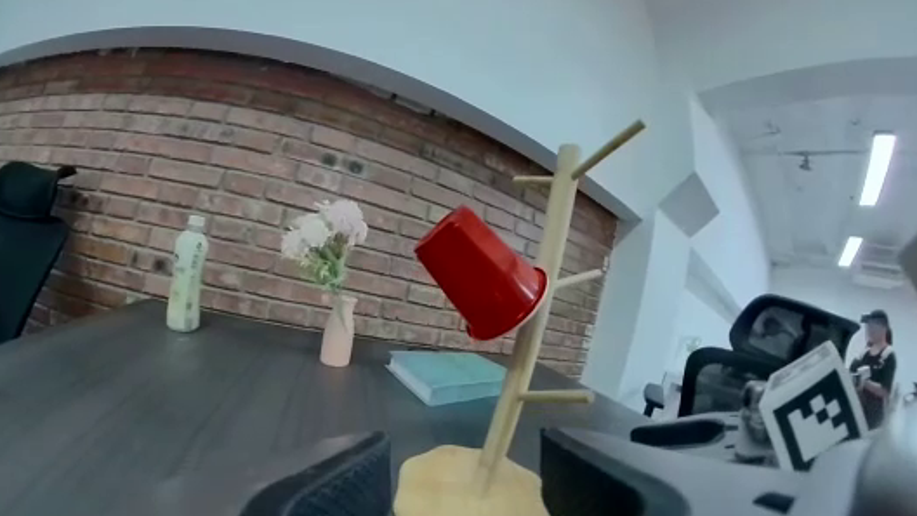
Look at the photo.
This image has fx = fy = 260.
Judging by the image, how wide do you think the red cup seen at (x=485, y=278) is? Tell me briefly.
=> The width of the red cup seen at (x=485, y=278) is 2.0 inches.
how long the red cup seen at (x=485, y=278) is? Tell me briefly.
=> At full length, the red cup seen at (x=485, y=278) measures close to 3.2 inches.
